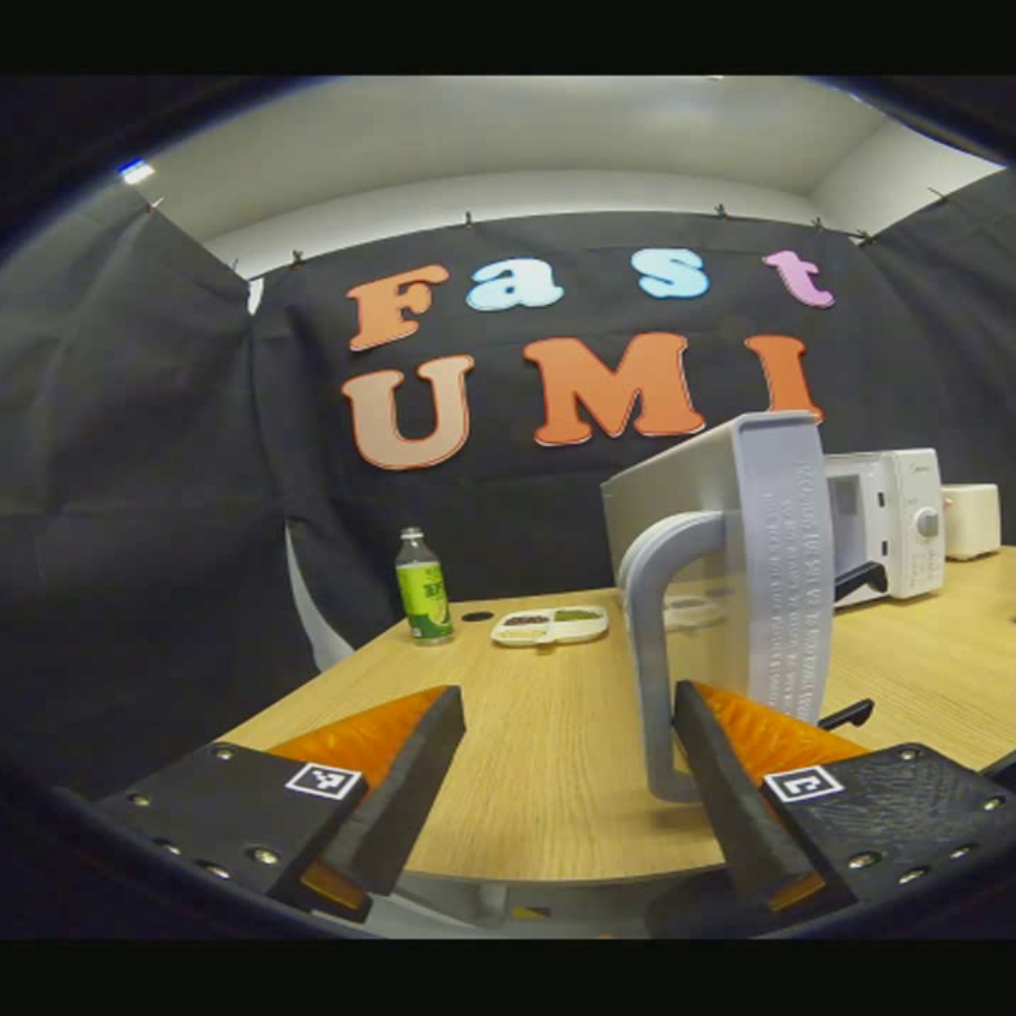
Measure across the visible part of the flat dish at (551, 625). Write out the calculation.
Real size ≈ 17.1 cm
Edge pixels: (491, 631), (608, 623)
Apparent size = √((608 - 491)² + (631 - 623)²) = 117 px
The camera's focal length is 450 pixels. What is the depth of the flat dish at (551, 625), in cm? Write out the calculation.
Depth = focal length × real size / apparent size = 450 × 17.1 / 117 = 65.8 cm
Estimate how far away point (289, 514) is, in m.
0.97
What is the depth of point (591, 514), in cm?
94.5
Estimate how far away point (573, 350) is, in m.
0.94
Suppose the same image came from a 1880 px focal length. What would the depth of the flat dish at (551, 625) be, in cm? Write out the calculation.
Depth = focal length × real size / apparent size = 1880 × 17.1 / 117 = 274.8 cm
